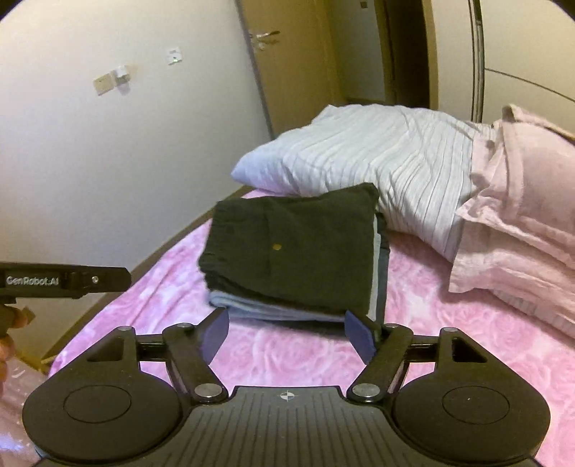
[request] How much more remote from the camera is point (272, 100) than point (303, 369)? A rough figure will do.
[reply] 1.12 m.
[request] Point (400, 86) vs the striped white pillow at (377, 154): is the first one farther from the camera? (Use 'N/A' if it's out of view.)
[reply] Yes.
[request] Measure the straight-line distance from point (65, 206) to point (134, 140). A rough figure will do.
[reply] 0.46 m.
